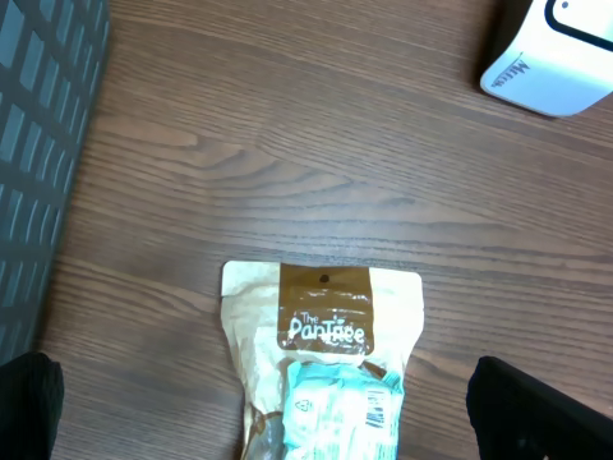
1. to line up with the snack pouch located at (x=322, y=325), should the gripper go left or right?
right
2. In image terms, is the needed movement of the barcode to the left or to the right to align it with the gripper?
left
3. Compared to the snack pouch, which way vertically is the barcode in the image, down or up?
down
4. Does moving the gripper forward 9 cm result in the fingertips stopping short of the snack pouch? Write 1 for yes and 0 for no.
1
